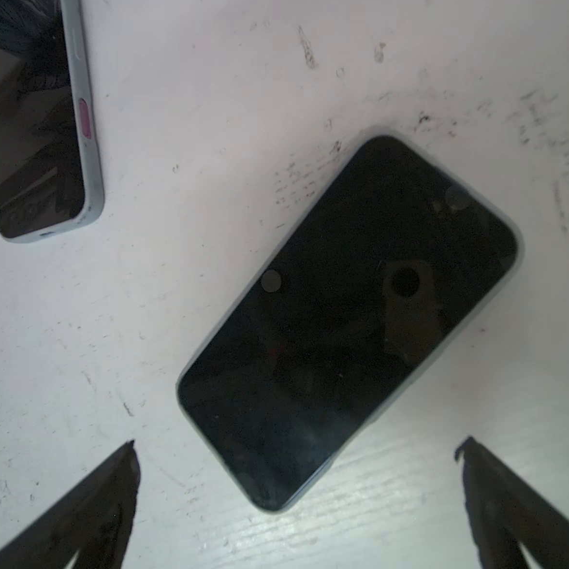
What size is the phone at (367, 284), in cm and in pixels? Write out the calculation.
True size ≈ 14.8 cm
Edge pixels: (215, 452), (460, 183)
Apparent size = √((460 − 215)² + (452 − 183)²) = 364 px
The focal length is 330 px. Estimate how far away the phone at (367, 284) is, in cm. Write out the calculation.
Depth = focal length × true size ÷ apparent size = 330 × 14.8 ÷ 364 = 13.4 cm
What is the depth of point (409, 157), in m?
0.126
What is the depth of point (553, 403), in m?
0.119
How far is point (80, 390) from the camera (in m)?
0.184
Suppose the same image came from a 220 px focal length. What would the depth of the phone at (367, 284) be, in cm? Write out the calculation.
Depth = focal length × true size ÷ apparent size = 220 × 14.8 ÷ 364 = 8.9 cm
